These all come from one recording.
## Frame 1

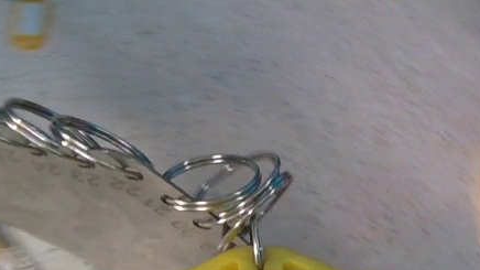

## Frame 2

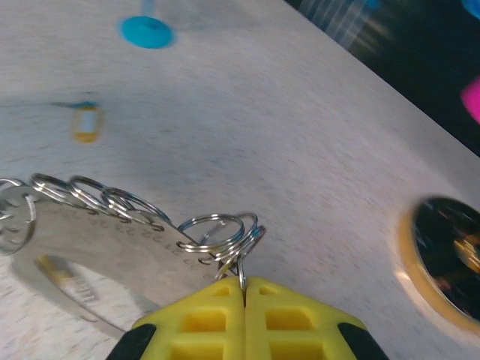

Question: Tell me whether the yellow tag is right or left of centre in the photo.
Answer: left

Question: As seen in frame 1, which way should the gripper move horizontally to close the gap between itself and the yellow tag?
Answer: left

